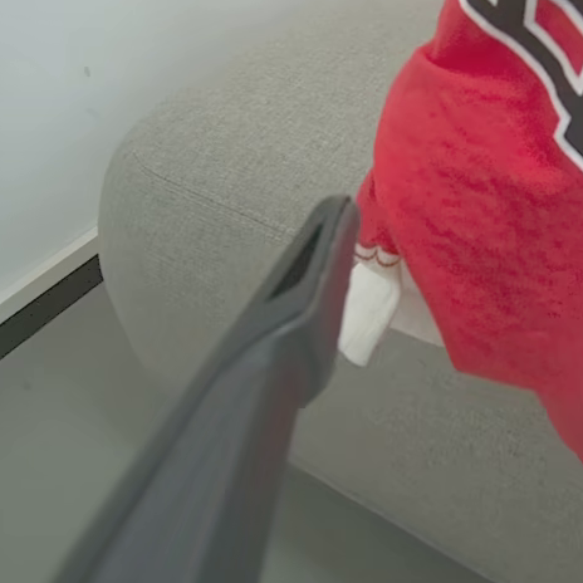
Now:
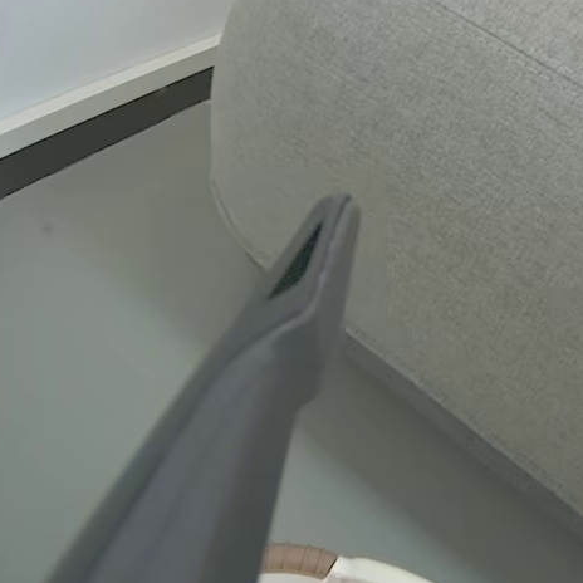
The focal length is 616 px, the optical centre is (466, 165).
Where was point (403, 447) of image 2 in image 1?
[318, 507]
